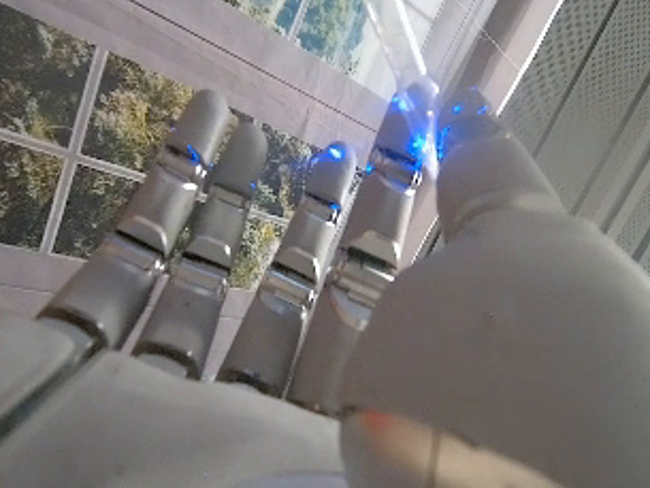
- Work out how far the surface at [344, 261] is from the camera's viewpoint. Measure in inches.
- approx. 5.1 inches
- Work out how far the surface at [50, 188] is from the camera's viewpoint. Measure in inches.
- approx. 21.2 inches
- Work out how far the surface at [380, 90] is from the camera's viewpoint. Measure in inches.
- approx. 27.6 inches
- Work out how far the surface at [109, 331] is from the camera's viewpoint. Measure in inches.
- approx. 3.8 inches
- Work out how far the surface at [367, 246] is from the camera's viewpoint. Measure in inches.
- approx. 5.1 inches
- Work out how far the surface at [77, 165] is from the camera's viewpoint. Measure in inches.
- approx. 21.4 inches
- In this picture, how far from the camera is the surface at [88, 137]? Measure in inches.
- approx. 21.2 inches
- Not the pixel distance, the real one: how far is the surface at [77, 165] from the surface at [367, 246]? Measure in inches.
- approx. 20.2 inches
